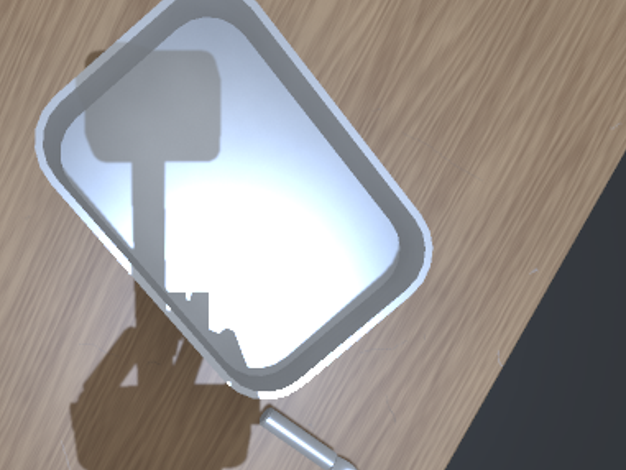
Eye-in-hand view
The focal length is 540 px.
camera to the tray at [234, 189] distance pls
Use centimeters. 26.2
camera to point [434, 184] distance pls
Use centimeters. 28.7
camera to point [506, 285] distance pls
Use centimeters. 29.5
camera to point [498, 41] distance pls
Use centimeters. 29.5
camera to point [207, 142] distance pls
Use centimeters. 26.0
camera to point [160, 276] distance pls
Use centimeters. 25.4
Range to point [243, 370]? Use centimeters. 26.2
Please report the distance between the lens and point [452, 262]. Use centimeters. 28.9
